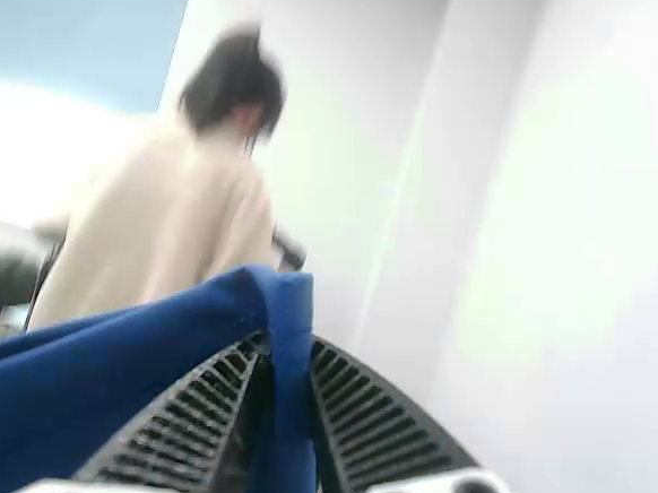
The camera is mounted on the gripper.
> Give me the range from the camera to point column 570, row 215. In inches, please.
The depth is 40.3 in.
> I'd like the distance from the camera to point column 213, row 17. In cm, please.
187.8 cm from the camera.
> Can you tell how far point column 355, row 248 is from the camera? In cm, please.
Approximately 175.0 cm.
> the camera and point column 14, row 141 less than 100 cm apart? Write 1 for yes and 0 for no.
0
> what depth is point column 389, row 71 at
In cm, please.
Looks like 180.7 cm.
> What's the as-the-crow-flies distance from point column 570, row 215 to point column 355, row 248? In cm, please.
Roughly 82.4 cm.
